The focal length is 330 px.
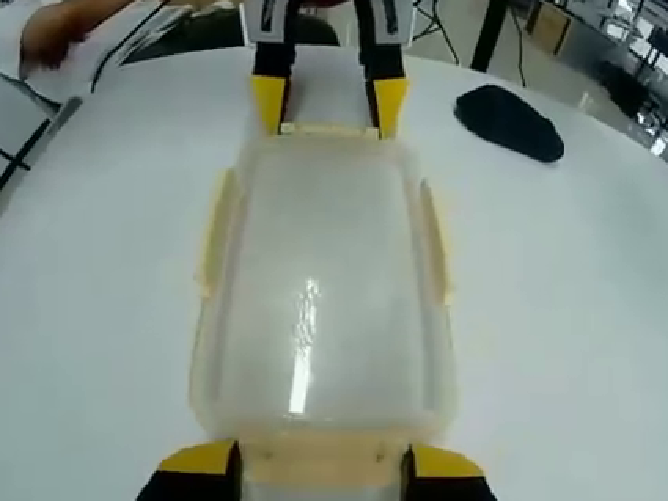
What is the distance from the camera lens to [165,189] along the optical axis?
0.617ft

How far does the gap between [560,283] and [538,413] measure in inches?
3.21

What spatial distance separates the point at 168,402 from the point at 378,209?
0.471 ft

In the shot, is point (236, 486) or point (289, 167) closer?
point (236, 486)

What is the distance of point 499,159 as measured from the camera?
0.225 metres

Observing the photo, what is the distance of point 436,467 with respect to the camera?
83 millimetres

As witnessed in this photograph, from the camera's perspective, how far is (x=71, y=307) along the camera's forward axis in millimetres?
139

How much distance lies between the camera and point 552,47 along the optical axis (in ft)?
9.851

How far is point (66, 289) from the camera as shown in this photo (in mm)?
145

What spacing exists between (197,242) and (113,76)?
0.324m

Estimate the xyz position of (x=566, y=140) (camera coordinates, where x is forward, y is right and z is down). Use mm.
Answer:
(264, 237, -118)

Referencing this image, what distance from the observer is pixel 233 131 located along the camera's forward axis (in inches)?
8.76

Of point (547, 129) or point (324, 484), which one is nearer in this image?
point (324, 484)

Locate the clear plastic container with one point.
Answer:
(316, 299)

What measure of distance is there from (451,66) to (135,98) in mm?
337

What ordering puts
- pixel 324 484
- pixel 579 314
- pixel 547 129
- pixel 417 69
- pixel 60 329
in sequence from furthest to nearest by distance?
pixel 417 69 > pixel 547 129 > pixel 579 314 > pixel 60 329 > pixel 324 484

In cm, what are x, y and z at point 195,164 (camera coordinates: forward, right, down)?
(20.2, -9.0, -5.9)

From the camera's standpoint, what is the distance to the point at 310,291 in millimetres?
141
